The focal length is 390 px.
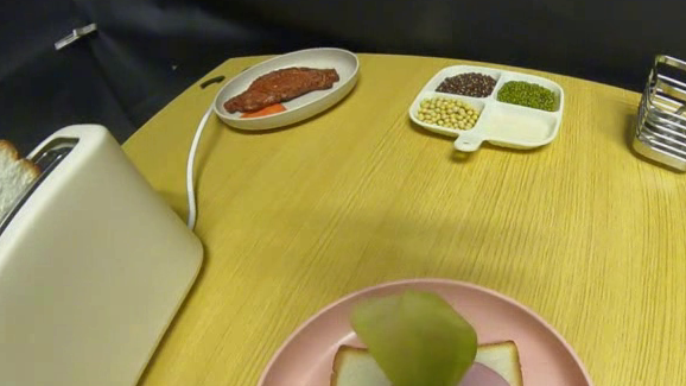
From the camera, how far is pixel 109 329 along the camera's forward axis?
8.91 inches

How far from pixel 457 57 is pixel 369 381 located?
55.2cm

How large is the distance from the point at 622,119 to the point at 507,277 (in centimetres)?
29.6

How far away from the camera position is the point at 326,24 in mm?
624

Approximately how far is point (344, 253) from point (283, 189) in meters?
0.113

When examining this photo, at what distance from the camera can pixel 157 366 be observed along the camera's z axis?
265mm

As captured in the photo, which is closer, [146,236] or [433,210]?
[146,236]

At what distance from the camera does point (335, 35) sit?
2.085 ft

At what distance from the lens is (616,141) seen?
343 millimetres

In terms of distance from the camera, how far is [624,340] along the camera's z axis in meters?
0.194

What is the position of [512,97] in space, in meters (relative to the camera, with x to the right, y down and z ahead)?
(0.185, -0.131, 0.405)

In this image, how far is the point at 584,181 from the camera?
31.1 centimetres

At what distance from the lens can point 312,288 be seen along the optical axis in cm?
28.8

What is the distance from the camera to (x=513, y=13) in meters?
0.469

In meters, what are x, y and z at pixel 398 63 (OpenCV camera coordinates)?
(0.072, -0.223, 0.550)

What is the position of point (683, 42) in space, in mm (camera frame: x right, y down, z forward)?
(445, -281, 352)

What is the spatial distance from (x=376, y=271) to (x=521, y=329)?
0.121m

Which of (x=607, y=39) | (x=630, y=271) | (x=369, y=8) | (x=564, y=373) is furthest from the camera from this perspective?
(x=369, y=8)

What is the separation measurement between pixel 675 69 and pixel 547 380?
387mm

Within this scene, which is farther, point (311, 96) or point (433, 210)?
point (311, 96)

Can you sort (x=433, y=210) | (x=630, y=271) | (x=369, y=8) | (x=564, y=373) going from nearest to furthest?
1. (x=564, y=373)
2. (x=630, y=271)
3. (x=433, y=210)
4. (x=369, y=8)

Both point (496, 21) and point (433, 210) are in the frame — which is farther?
point (496, 21)

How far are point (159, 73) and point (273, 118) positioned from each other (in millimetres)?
597
